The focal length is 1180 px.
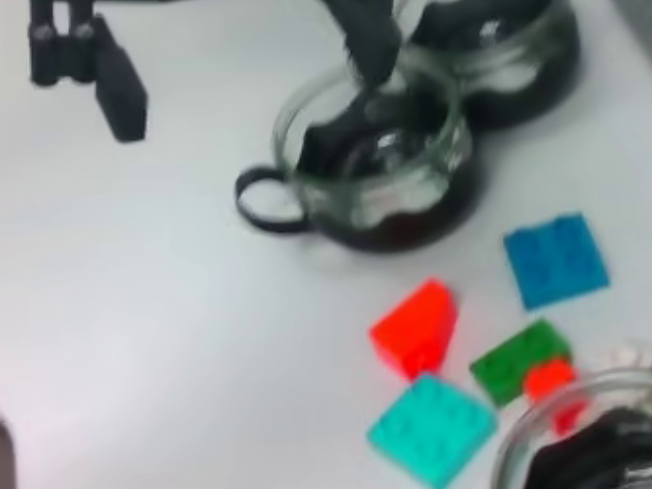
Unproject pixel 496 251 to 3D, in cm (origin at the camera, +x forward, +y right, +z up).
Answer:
(43.3, 6.2, -0.3)

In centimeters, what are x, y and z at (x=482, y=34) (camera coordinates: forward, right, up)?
(48.2, 6.4, 8.6)

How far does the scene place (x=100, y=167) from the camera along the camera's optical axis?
1.794 feet

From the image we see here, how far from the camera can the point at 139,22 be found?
0.62 meters

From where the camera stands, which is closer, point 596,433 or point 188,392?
point 596,433

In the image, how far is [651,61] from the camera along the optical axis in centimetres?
47.2

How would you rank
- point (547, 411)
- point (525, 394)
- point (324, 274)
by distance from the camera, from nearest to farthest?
point (547, 411) → point (525, 394) → point (324, 274)

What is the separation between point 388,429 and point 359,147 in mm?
125

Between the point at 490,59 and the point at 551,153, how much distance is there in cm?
4.3

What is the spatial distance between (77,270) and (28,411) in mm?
70

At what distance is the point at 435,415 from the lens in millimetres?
384

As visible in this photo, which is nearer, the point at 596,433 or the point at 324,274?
the point at 596,433

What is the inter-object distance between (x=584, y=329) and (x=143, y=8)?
0.33m

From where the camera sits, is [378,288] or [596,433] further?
[378,288]

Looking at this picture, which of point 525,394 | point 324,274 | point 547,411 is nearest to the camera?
point 547,411

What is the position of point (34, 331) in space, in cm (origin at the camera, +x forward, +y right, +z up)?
(48.8, -11.8, -3.5)

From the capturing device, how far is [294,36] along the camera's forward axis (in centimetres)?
56.6

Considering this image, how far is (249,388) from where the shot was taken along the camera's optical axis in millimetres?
428

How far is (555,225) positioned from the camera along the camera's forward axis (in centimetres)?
42.1

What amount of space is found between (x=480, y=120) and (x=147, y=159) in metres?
0.16

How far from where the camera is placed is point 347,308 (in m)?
0.44

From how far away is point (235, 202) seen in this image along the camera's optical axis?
0.48 m

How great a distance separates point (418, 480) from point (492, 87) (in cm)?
16.2
